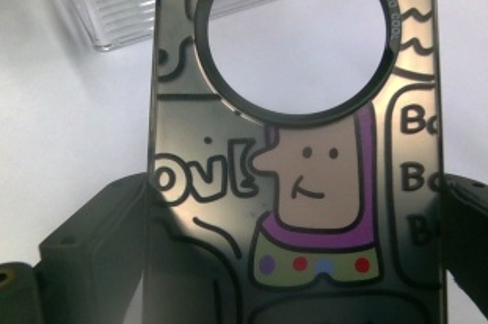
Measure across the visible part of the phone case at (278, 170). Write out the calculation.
Physical span ≈ 6.6 cm
Edge pixels: (149, 170), (440, 170)
Span in the image = 440 - 149 = 291 px
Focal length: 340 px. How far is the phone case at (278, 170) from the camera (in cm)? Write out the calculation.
Distance = focal length × physical span / span in the image = 340 × 6.6 / 291 = 7.7 cm
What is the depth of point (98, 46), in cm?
23.3
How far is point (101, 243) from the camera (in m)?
0.062
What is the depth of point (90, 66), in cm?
22.6
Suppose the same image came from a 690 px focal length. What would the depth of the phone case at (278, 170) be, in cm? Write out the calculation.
Distance = focal length × physical span / span in the image = 690 × 6.6 / 291 = 15.6 cm
